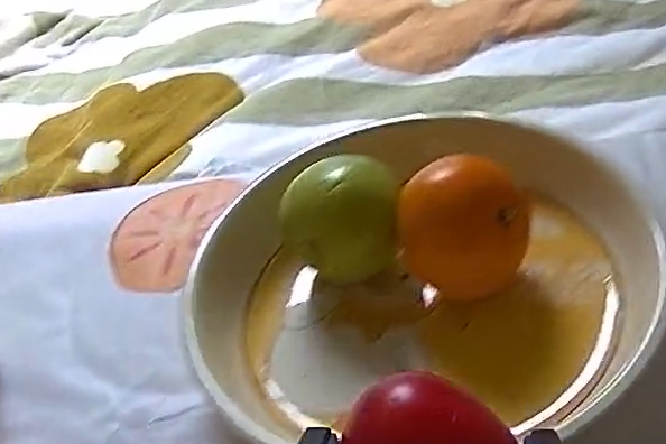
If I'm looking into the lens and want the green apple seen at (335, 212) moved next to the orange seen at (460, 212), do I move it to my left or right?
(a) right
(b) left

(b)

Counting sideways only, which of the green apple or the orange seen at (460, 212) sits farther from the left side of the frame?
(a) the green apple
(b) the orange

(b)

